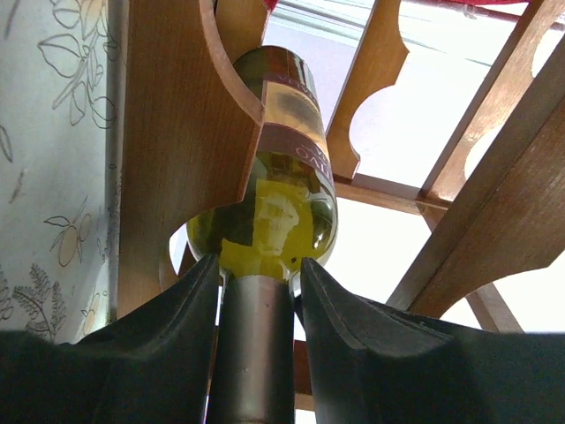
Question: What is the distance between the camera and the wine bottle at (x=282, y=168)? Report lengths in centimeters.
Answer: Approx. 16.4 cm.

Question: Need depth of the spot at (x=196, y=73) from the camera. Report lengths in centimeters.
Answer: Approx. 9.5 cm.

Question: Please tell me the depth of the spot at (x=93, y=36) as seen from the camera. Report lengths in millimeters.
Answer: Approx. 81 mm.

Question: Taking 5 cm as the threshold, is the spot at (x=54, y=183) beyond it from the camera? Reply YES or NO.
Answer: YES.

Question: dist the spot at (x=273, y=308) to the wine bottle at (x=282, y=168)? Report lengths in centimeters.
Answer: Approx. 6.4 cm.

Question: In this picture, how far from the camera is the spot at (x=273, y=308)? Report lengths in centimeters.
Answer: Approx. 12.5 cm.

